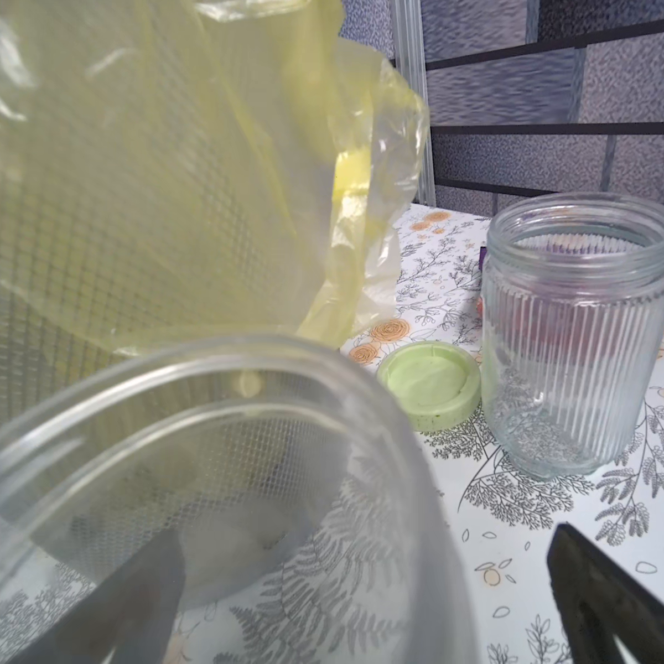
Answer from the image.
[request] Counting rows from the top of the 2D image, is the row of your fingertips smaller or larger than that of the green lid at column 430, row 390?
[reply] Larger
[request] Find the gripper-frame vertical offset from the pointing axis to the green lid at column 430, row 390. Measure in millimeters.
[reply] Down: 77 millimeters
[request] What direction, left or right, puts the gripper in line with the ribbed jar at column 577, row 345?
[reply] Right
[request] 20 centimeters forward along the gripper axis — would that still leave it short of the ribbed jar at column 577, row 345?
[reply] Nope
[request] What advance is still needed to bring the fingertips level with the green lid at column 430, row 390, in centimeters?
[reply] 16.9 centimeters
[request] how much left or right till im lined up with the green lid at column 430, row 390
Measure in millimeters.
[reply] Right: 53 millimeters
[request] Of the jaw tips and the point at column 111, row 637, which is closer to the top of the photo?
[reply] The jaw tips
